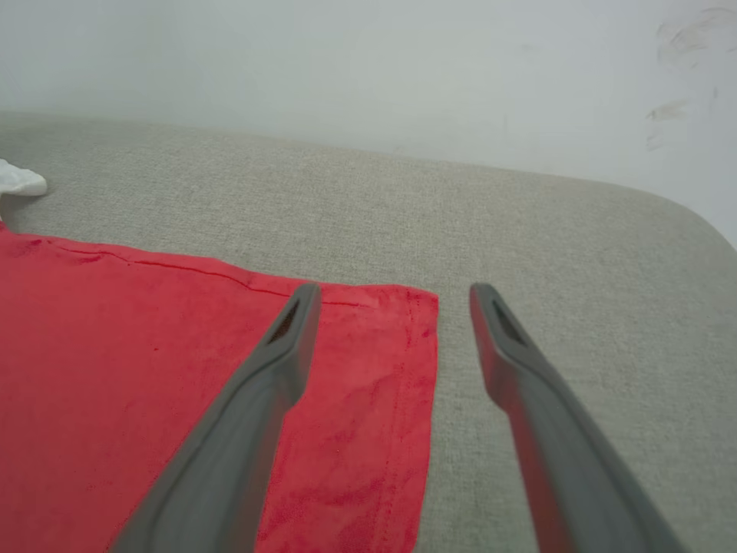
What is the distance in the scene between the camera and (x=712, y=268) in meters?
0.279

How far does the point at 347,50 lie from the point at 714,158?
53.6 centimetres

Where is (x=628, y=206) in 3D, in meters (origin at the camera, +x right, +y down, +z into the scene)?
(0.243, -0.065, 0.334)

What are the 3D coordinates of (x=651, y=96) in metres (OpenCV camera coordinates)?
(0.366, -0.234, 0.453)

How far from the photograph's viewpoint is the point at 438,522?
0.152 metres

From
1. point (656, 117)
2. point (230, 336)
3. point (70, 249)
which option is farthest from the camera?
point (656, 117)

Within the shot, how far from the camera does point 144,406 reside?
17.5 cm

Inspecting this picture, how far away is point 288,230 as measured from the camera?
26.2cm

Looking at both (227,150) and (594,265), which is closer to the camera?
(594,265)

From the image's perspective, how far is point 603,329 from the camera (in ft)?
0.727

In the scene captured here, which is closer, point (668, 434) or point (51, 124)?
point (668, 434)

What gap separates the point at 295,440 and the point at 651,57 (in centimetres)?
56.7

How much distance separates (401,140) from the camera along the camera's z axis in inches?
21.72

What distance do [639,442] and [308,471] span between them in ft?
0.525

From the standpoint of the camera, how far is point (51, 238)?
24.3 cm

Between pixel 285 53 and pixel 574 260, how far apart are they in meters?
0.445

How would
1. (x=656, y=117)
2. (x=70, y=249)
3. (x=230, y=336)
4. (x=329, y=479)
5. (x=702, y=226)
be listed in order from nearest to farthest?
(x=329, y=479) → (x=230, y=336) → (x=70, y=249) → (x=702, y=226) → (x=656, y=117)

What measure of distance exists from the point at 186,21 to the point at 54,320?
457 mm

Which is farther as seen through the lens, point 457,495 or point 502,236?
point 502,236

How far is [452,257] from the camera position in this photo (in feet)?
0.835

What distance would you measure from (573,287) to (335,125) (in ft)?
1.397

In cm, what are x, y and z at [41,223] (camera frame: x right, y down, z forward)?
(-21.9, -3.6, 25.7)

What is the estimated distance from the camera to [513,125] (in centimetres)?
51.0
